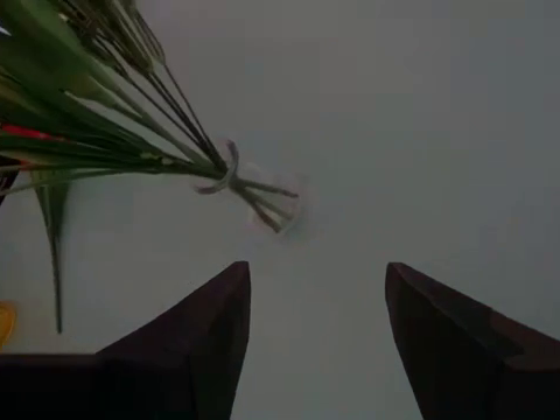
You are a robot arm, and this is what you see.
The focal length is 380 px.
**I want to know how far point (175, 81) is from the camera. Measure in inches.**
About 18.4 in

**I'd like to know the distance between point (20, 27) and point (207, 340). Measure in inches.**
About 6.9 in

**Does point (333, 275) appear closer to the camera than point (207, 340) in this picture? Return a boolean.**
False

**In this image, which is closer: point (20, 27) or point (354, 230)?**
Point (20, 27)

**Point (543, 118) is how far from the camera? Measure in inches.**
About 10.9 in

